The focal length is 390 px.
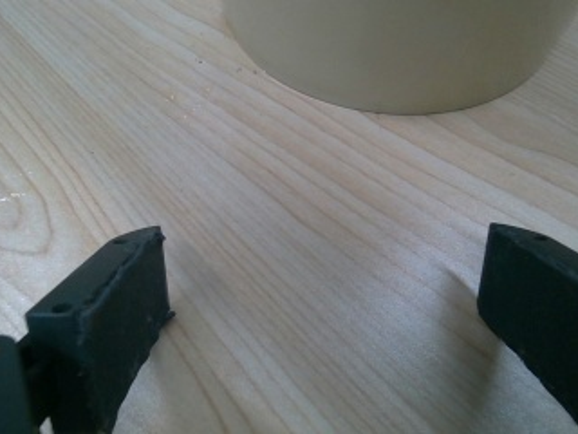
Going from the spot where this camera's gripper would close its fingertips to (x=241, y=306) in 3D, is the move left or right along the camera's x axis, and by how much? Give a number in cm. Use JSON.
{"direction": "left", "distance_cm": 2.1}

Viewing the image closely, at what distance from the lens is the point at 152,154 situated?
12.6cm

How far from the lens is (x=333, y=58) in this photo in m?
0.122

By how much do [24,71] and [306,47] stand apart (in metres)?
0.106

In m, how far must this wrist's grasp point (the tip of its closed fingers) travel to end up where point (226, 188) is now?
0.032

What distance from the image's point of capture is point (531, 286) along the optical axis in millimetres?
74

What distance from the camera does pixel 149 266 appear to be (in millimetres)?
75

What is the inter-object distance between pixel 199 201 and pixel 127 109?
47 millimetres

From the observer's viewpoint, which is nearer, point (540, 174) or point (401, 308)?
point (401, 308)

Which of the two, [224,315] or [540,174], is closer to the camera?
[224,315]

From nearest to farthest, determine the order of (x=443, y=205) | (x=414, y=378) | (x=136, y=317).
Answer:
(x=136, y=317) → (x=414, y=378) → (x=443, y=205)

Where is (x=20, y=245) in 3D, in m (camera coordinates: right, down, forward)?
(-0.076, 0.008, 0.110)

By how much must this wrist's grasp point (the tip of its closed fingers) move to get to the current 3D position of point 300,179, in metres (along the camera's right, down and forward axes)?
(-0.005, -0.018, 0.009)

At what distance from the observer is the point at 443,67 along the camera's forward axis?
0.388ft

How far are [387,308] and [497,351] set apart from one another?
2.8 cm

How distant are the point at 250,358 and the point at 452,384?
49mm

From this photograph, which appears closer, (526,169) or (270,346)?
(270,346)

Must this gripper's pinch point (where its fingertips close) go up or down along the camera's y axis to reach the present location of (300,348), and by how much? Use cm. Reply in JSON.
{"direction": "down", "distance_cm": 2.6}

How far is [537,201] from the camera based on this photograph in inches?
4.60

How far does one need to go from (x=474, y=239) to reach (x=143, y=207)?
96 millimetres

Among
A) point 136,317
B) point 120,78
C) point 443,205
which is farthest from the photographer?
point 120,78

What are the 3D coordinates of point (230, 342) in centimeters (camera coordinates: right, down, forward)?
(-1.5, 3.1, 9.7)

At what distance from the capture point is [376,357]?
0.096 meters

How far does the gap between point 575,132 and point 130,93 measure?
0.501ft

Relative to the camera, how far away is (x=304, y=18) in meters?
0.116

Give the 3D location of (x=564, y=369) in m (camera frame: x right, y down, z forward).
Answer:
(0.048, 0.026, 0.067)

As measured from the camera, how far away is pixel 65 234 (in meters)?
0.112
